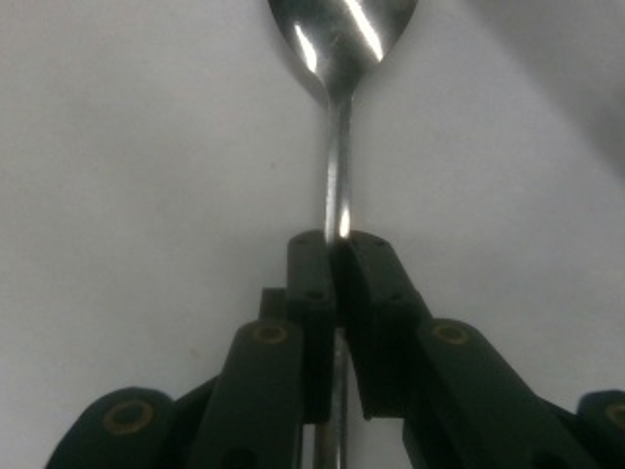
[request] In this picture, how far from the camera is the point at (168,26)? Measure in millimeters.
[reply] 104 mm
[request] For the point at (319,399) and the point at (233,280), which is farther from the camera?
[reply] The point at (233,280)
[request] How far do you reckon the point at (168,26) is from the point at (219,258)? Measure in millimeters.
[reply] 60 mm
